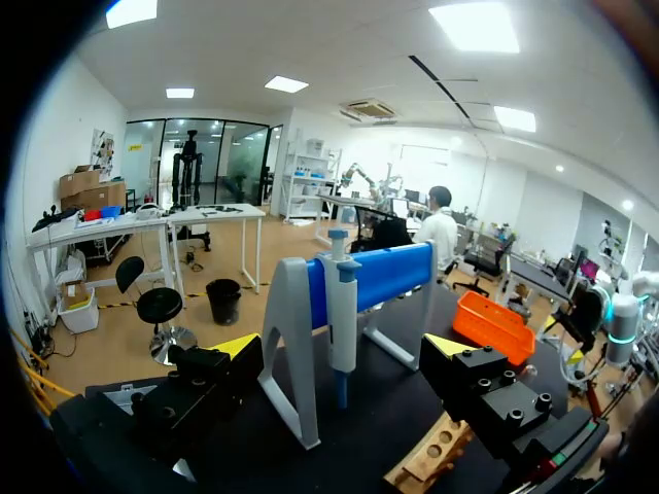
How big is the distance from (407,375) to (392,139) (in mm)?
6110

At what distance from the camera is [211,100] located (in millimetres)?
3143

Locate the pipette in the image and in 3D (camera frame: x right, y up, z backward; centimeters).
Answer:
(340, 310), at (0.0, -4.7, -19.5)

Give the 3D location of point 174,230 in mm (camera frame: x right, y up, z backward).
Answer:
(-1175, 198, -1216)

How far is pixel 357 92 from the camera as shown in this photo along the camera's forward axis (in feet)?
9.122

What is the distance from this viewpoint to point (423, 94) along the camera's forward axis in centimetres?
230.5

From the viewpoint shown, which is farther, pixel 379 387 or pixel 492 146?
pixel 492 146

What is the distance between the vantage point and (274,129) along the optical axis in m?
4.745

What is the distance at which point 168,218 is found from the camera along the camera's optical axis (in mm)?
1176

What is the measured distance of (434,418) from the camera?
0.977 ft

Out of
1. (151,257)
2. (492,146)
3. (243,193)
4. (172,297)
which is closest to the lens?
(172,297)

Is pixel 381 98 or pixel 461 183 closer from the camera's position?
pixel 381 98

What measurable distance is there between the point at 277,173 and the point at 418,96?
3.383 meters

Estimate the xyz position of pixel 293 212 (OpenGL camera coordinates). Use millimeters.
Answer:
(-995, 974, -4558)

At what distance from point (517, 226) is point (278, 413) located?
5314mm

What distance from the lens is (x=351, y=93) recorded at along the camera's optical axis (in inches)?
112.95

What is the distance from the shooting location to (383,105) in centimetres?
308.8

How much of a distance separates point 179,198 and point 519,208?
621.2cm
